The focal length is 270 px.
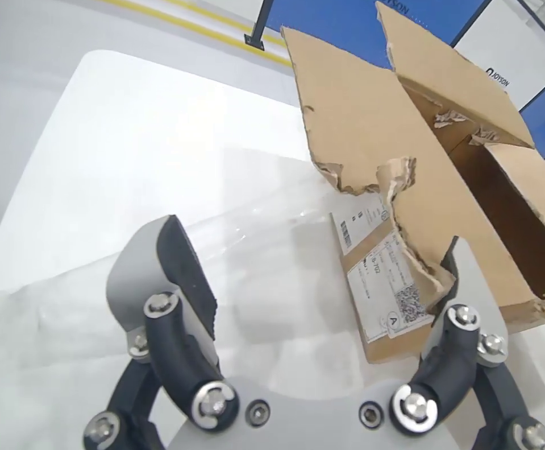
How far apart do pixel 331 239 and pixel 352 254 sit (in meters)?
0.042

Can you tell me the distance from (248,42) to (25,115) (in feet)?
4.695

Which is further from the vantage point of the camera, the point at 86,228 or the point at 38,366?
the point at 86,228

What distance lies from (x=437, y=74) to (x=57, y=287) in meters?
0.419

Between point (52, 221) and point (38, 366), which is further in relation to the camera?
point (52, 221)

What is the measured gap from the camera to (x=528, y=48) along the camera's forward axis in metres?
1.892

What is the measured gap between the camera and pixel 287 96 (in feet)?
5.633

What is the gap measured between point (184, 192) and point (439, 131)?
0.312m

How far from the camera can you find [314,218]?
32.7 centimetres

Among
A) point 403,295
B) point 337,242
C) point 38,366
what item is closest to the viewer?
point 38,366

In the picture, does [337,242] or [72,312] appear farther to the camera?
[337,242]

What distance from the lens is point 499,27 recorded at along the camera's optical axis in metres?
1.786

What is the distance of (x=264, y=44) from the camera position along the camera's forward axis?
6.394 feet

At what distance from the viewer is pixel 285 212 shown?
0.318m

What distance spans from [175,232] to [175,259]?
0.038 feet

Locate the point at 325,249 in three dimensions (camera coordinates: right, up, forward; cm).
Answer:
(6.1, -2.8, 30.5)

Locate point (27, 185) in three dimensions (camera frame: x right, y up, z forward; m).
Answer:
(-0.195, 0.031, 0.234)

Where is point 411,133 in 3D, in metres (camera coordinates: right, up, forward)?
(0.101, 0.067, 0.185)

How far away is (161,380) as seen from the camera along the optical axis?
76 millimetres

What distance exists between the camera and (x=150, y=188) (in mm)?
277

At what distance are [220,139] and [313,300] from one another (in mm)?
225

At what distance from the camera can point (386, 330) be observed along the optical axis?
22.5cm

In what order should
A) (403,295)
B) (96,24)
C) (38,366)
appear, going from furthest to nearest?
(96,24)
(403,295)
(38,366)
